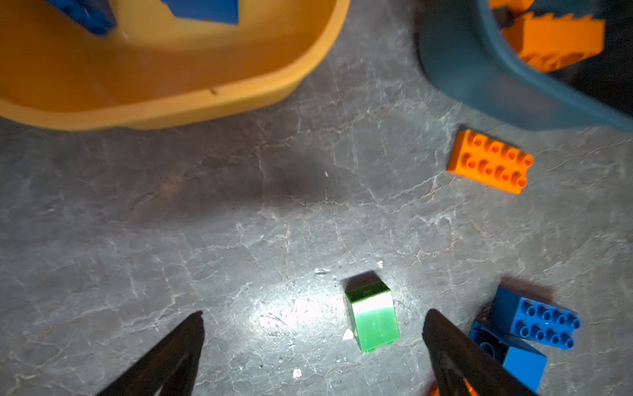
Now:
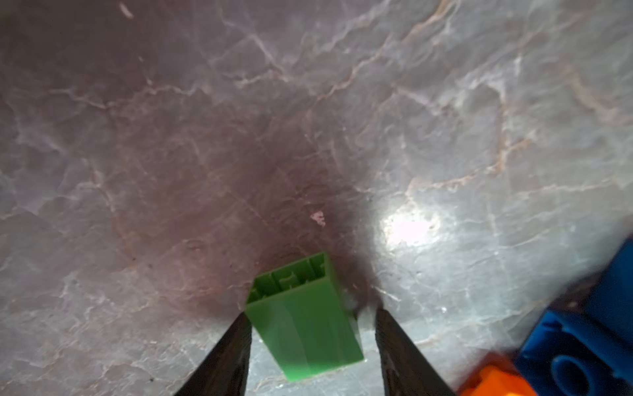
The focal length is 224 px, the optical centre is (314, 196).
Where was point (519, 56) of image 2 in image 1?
[455, 210]
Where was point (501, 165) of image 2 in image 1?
[451, 248]
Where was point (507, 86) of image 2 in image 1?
[451, 219]
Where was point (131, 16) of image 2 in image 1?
[327, 176]
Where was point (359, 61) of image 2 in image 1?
[404, 203]
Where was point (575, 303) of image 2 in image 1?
[485, 318]
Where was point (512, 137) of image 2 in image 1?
[454, 237]
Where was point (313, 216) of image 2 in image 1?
[378, 262]
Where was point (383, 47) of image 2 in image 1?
[412, 200]
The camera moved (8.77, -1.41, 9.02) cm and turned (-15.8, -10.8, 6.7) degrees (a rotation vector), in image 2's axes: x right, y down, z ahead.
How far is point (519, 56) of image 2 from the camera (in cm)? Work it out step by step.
Match in image 1: (455, 210)
Lens distortion: small, but non-square pixels can throw off triangulation
Estimated depth ≈ 6.5 cm
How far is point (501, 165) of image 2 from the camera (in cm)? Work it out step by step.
Match in image 1: (451, 248)
Lens distortion: small
Without the rotation = (451, 248) rotated by (15.8, 10.8, -6.7) degrees = (517, 167)
Parallax in x = 517 - 501 = 16 px
Pixels from centre = 517 - 314 = 203 px
Depth = (focal length × move right - pixels from centre × move ahead) / parallax = (224 × 8.77 - 203 × 9.02) / 16 = (1964.48 - 1831.06) / 16 = 133.42 / 16 = 8.3 cm
